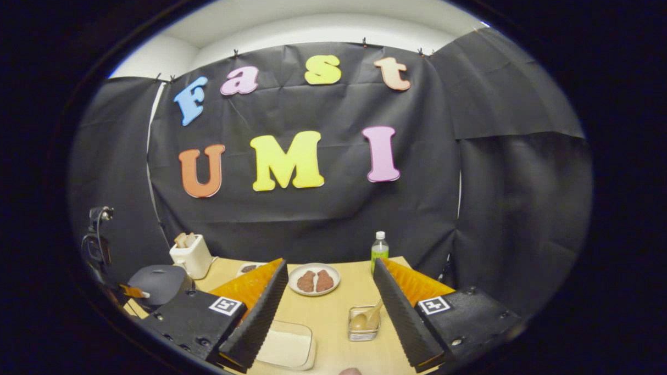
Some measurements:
- distance pixel x=245, y=79 and pixel x=417, y=205
Answer in cm. Round it. Number only.
= 126
- distance pixel x=395, y=139 and pixel x=260, y=69
Answer in cm. Round it. Number only.
= 91
- distance pixel x=325, y=112 and pixel x=257, y=230
Answer in cm. Round it. Number only.
= 78
- what depth is pixel x=257, y=230 at
Answer in cm. Round it. Number only.
= 84
- please estimate depth for pixel x=260, y=69
Answer in cm. Round it. Number only.
= 76
